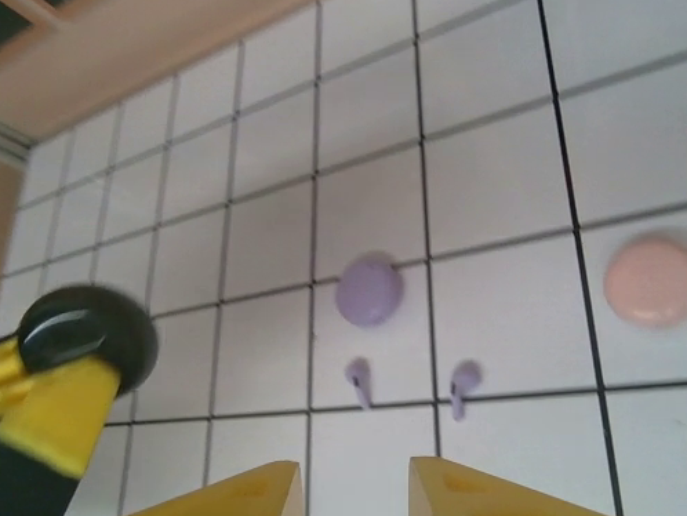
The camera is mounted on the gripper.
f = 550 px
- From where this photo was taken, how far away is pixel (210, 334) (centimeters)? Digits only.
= 47.9
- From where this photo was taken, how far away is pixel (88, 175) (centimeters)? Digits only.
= 68.1
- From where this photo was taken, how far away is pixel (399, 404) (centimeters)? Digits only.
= 36.3
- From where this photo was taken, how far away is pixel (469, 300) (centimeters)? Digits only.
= 36.3
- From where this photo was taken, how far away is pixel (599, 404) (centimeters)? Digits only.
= 30.0
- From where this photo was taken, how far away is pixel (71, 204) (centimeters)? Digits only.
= 68.1
